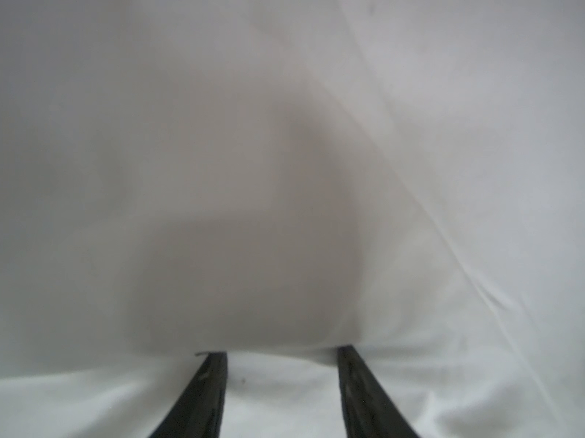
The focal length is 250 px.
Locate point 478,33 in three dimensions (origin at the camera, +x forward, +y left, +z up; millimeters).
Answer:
(89, -67, 62)

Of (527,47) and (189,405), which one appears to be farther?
(527,47)

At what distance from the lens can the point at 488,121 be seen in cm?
9.3

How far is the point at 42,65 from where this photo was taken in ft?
0.230

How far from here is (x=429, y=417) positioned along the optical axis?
113 mm

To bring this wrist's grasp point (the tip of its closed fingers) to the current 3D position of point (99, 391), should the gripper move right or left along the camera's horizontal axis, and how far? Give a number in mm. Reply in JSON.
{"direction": "left", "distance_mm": 69}

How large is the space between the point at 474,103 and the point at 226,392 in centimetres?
14.0

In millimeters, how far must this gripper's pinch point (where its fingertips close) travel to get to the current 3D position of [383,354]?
45

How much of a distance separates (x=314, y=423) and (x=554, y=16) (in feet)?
0.573

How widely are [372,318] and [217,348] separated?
0.063 m

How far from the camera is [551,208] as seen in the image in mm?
102

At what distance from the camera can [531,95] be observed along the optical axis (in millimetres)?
94

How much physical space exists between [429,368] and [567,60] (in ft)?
0.411

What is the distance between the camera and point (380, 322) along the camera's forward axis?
10.4 cm

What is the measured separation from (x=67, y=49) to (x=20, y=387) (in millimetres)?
111

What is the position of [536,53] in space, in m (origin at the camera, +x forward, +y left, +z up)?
(0.093, -0.090, 0.058)

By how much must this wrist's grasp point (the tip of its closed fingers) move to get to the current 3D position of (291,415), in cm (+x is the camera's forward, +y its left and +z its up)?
(0.9, -0.4, -2.8)

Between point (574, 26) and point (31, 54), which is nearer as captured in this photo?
point (31, 54)

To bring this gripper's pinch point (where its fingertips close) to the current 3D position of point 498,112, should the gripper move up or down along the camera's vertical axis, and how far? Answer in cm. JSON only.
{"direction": "up", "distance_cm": 8.5}

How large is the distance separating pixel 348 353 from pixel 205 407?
0.047 m

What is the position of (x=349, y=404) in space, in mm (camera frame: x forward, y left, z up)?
(82, -18, -56)

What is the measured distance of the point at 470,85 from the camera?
91 mm

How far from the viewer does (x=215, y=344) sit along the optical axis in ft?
0.313

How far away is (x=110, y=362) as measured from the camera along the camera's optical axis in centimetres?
9.1
